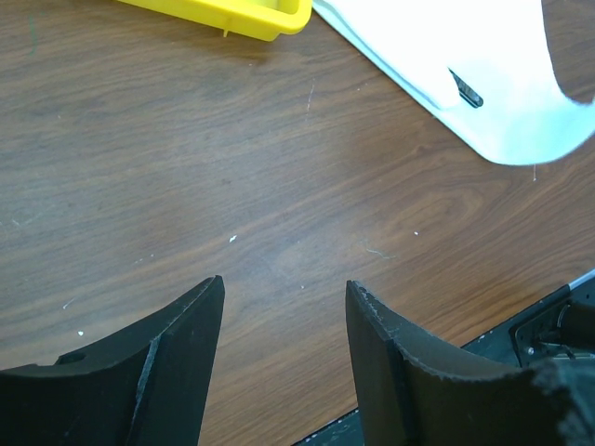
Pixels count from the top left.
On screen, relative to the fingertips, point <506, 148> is higher.
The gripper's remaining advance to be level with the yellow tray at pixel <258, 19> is 0.234 metres.
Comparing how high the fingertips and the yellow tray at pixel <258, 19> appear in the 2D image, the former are lower.
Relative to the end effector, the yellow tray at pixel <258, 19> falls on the left.
